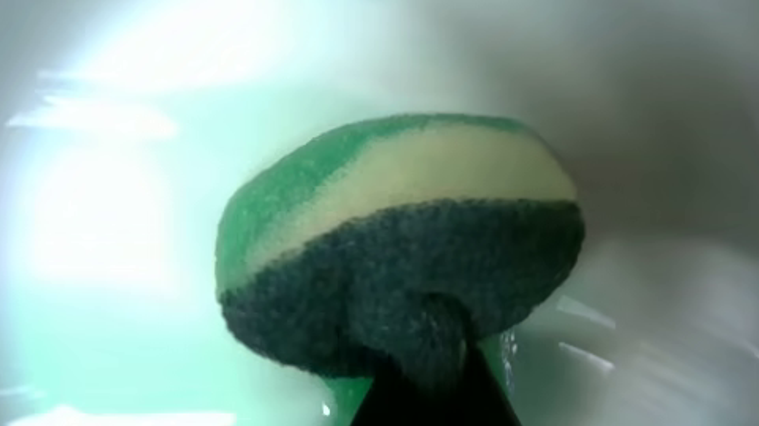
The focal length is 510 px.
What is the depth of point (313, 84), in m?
0.088
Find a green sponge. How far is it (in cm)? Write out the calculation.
Pixel: (401, 237)
Opposite edges: (216, 250), (578, 250)
Apparent span = 578 - 216 = 362 px
Real span ~ 6.6 cm
Distance from the camera = focal length * real span / apparent span = 510 * 6.6 / 362 = 9.3 cm
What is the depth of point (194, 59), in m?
0.084
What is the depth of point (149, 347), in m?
0.095
